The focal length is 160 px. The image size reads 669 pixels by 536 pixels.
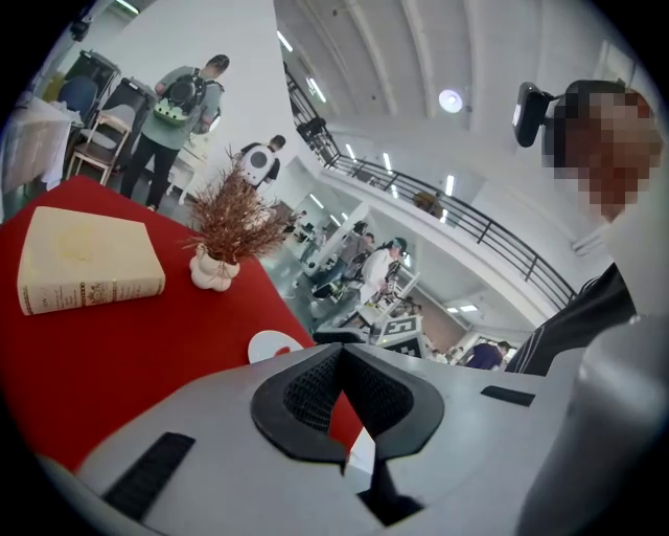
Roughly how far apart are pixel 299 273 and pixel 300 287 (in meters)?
0.652

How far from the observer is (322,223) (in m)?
5.125

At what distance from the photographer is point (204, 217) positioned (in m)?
0.219

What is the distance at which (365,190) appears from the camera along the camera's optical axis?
150.27 inches

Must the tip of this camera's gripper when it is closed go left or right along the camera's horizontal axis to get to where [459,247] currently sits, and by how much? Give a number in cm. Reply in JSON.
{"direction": "right", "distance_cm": 236.3}

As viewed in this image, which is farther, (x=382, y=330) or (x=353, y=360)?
(x=382, y=330)

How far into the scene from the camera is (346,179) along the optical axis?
13.715 ft

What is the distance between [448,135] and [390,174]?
1861 millimetres

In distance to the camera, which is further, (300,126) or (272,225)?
(300,126)

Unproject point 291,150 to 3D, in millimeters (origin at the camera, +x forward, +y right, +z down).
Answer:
(2836, -996, -2477)

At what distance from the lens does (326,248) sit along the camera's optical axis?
3.868 m

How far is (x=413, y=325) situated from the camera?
0.698 ft

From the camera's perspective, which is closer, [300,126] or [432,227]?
[432,227]

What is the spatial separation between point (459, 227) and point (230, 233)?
4.074m

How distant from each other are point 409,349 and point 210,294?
38.8cm

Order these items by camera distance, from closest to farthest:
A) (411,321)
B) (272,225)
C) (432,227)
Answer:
(411,321)
(272,225)
(432,227)

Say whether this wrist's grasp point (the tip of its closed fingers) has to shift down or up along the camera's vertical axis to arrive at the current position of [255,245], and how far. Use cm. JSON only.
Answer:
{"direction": "up", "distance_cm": 9.6}

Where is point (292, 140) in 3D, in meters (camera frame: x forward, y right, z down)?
(2.714, -0.957, -2.631)

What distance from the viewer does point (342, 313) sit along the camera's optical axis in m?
1.538

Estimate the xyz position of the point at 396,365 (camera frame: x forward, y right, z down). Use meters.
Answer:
(0.074, 0.031, 0.053)

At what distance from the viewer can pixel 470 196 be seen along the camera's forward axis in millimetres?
3129

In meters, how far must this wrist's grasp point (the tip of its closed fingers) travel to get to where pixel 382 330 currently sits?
0.148

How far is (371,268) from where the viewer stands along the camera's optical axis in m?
1.713

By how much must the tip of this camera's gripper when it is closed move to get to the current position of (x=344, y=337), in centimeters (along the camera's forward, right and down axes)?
(17.9, 0.4, 8.3)

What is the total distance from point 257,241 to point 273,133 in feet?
11.165

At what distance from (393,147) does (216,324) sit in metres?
5.302

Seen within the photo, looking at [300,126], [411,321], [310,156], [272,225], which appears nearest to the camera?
[411,321]
